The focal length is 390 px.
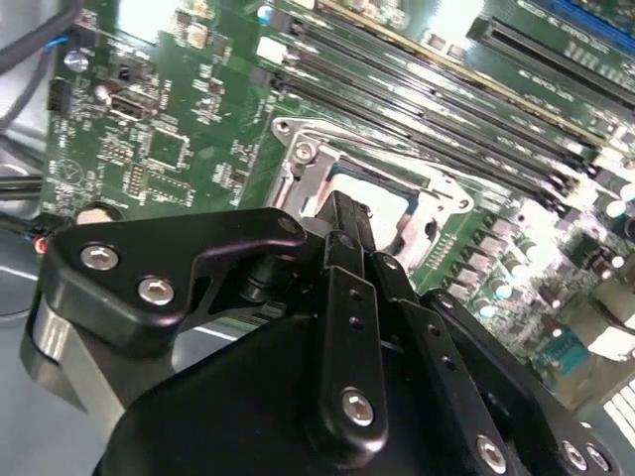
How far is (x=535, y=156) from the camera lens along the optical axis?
0.589 ft

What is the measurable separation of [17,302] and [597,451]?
0.230 meters

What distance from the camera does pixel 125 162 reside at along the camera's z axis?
0.595 feet

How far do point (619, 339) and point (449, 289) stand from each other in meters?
0.088

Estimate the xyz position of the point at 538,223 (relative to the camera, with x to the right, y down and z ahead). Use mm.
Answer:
(113, -6, 199)

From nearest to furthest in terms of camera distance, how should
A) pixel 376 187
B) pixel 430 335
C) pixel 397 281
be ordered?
pixel 430 335 < pixel 397 281 < pixel 376 187

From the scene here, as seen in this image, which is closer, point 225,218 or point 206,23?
point 225,218

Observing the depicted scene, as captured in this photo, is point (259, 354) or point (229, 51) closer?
point (259, 354)

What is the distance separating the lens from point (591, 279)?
0.215 metres

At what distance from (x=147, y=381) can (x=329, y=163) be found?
0.130 metres

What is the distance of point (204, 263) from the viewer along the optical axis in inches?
3.39

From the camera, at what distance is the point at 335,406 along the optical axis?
61mm

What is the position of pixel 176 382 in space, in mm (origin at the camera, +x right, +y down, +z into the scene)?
(-22, 23, 61)

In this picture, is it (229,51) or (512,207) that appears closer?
(229,51)

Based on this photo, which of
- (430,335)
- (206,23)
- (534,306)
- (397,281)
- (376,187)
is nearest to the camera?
(430,335)

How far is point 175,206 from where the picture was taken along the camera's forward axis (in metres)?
0.193

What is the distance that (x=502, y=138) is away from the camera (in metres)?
0.177

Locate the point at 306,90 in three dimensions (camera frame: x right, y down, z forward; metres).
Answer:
(-0.004, -0.061, 0.165)

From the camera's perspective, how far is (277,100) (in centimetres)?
16.9

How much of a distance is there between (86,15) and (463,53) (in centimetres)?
15.1

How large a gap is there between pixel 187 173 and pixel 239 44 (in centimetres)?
6.2

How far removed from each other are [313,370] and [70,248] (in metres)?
0.048

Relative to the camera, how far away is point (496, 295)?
0.695 ft
